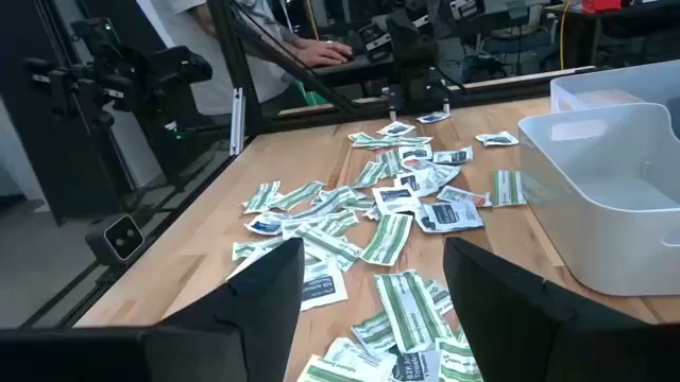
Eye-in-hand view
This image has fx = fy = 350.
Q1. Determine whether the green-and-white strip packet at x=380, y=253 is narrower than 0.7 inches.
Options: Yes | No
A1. No

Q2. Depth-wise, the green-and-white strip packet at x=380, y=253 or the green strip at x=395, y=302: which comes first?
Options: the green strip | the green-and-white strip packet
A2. the green strip

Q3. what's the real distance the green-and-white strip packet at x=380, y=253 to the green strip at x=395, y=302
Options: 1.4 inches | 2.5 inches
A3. 2.5 inches

